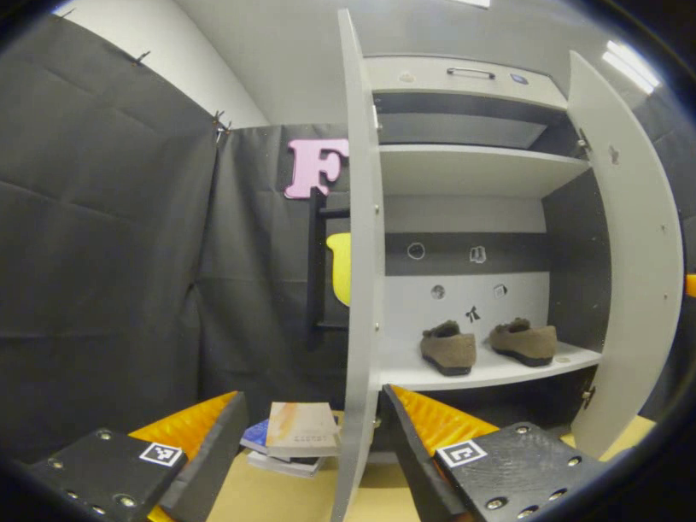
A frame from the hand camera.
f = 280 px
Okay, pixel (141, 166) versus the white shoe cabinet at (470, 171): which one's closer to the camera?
white shoe cabinet at (470, 171)
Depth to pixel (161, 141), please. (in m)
0.781
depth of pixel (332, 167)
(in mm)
1180
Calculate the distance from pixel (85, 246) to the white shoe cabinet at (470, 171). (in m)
1.028
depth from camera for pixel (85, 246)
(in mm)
503
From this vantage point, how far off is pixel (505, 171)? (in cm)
51.3
